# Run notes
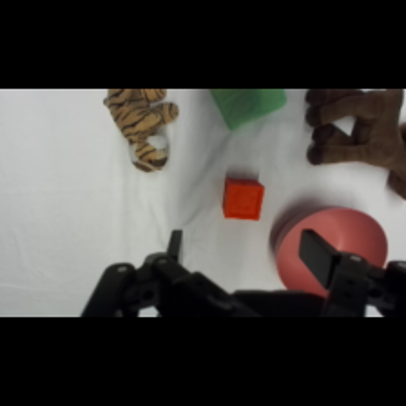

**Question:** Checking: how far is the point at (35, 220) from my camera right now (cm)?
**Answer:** Approximately 41.4 cm.

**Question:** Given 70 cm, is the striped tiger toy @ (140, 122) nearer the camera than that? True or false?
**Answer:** true

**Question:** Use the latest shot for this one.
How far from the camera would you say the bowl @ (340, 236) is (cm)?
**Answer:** Somewhere near 40.5 cm.

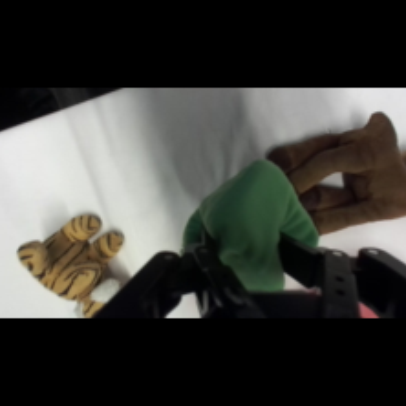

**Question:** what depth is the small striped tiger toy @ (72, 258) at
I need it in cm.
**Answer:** About 25.4 cm.

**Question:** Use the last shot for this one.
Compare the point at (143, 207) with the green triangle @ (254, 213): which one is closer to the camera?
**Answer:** The green triangle @ (254, 213), it seems.

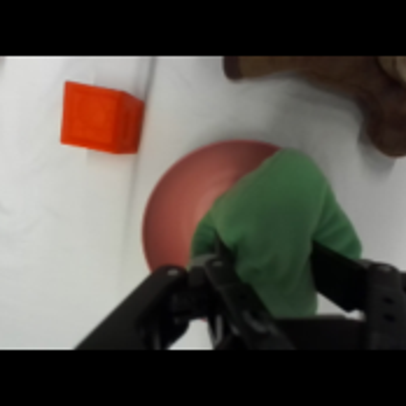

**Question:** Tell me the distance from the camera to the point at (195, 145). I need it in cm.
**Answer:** I'd say 30.4 cm.

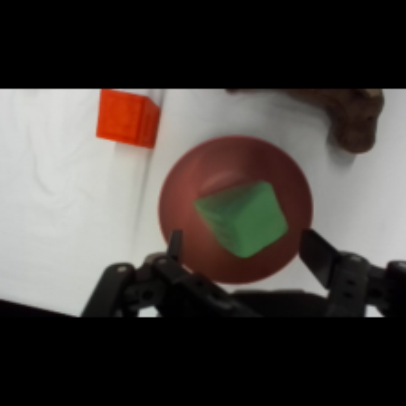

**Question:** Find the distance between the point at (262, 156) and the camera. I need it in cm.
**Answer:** The camera is 26.6 cm from the point at (262, 156).

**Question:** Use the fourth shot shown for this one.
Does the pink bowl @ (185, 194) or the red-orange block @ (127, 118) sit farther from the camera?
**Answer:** The farther one is the pink bowl.

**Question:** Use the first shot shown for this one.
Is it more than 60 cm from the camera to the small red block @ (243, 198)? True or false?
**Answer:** false

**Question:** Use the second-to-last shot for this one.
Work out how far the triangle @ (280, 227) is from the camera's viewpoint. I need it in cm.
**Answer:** Around 13.3 cm.

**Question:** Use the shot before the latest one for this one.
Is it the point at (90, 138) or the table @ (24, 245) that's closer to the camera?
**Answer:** The point at (90, 138) is the nearer one.

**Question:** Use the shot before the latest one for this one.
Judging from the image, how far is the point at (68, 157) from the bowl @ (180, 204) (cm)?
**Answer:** roughly 13.9 cm

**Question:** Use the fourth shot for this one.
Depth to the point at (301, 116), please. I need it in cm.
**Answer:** Its depth is about 28.6 cm.

